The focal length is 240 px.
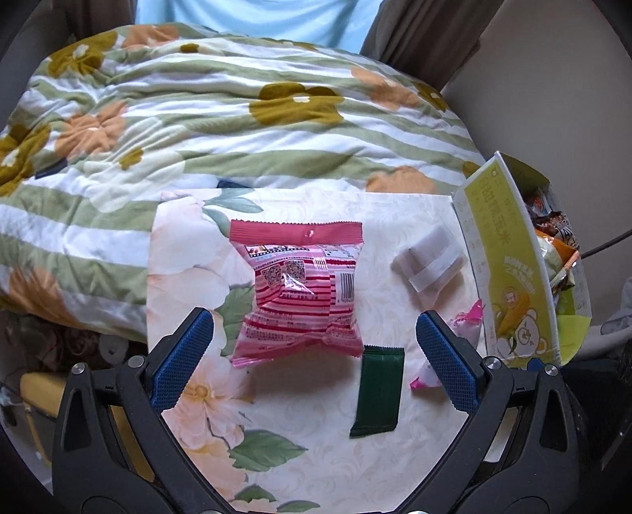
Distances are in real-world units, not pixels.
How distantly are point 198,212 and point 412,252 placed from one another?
24.7 cm

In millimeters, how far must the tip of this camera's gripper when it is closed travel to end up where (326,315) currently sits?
45

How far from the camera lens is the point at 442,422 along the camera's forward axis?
0.701ft

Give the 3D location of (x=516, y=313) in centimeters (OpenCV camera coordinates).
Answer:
(26.9, 9.5, 23.3)

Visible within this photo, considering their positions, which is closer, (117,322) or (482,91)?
(117,322)

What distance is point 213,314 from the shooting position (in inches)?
8.04

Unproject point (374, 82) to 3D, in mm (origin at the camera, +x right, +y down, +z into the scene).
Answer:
(225, -609, 761)

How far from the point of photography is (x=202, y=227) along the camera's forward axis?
23.4 centimetres

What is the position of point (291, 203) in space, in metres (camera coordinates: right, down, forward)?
(-0.029, -0.047, 0.286)

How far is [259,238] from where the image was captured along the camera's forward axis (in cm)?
18.1

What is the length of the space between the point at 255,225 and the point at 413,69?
5.118ft

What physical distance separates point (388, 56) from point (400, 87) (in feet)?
1.62

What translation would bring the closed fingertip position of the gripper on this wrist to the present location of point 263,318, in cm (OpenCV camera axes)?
(-3.7, 1.9, 3.6)

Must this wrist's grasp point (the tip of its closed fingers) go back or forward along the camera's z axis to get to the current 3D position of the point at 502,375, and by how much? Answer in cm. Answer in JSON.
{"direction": "back", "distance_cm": 7.4}

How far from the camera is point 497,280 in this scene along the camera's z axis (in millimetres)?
273

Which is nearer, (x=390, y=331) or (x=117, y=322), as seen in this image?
(x=390, y=331)

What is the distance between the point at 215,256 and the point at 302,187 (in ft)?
1.12

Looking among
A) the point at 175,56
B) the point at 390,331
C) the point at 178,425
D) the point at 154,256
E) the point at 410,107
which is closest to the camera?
the point at 178,425

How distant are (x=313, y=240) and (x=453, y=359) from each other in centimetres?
14.4

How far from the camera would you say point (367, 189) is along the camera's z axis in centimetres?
58.0

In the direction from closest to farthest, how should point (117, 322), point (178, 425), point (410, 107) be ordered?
point (178, 425)
point (117, 322)
point (410, 107)

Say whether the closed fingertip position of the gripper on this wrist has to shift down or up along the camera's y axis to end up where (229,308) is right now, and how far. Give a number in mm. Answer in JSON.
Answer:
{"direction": "down", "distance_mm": 27}

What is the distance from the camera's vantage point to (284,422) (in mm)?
180

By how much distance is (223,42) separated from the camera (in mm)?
642

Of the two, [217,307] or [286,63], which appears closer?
[217,307]

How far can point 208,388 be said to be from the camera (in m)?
0.17

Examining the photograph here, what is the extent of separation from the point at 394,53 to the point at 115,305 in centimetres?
164.0
